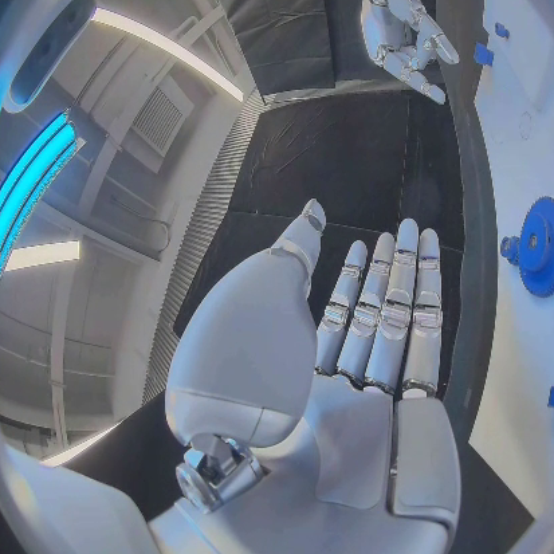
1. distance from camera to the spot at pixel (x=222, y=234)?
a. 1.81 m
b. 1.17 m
b
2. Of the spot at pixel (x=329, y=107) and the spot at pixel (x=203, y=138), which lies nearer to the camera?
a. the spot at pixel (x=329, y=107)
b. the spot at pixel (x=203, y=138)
a
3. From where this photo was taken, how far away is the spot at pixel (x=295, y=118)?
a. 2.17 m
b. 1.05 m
b
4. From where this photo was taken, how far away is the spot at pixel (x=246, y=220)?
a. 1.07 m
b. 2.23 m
a
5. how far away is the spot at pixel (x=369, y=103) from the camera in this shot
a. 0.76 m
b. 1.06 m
a
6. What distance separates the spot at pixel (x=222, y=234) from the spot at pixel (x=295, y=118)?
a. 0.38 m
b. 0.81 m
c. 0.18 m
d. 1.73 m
b
